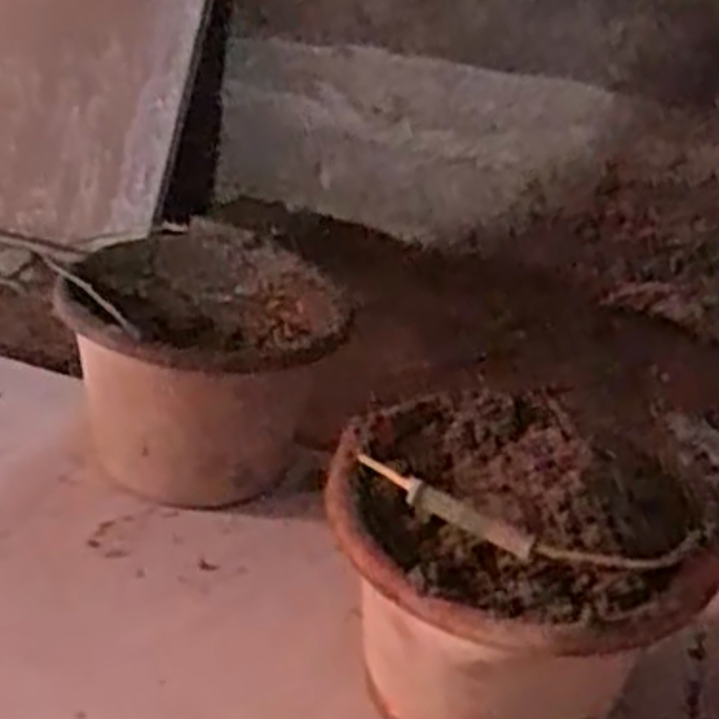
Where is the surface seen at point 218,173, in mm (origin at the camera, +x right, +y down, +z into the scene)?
(-215, -284, 1724)

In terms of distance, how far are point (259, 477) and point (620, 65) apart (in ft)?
2.404

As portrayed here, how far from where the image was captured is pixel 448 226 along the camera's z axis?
1675 millimetres

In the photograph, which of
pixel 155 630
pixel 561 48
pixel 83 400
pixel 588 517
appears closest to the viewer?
pixel 588 517

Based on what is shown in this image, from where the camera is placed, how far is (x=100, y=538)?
101.9 cm

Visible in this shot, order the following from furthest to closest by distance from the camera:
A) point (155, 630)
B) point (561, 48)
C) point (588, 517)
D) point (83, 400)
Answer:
point (561, 48) → point (83, 400) → point (155, 630) → point (588, 517)

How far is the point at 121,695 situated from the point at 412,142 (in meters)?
0.983

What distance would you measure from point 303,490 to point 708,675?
1.218 ft

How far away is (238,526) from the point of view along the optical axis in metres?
1.056

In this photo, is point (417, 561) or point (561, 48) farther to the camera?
point (561, 48)

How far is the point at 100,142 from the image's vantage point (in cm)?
158.1

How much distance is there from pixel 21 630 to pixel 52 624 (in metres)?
0.025

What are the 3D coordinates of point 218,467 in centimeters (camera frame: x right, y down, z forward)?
(-13.2, 10.0, 105.4)

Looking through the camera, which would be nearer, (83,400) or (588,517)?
(588,517)

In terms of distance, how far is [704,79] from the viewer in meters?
1.414

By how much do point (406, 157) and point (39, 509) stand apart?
32.64 inches

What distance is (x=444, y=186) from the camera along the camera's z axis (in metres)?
1.649

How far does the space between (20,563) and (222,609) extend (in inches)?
7.29

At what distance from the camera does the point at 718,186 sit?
147.7 centimetres

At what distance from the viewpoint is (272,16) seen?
5.036 feet

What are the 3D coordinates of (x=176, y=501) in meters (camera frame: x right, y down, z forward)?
(-0.173, 0.135, 1.065)

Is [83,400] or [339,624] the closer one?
[339,624]

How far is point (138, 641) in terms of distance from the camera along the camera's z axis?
89.9 cm
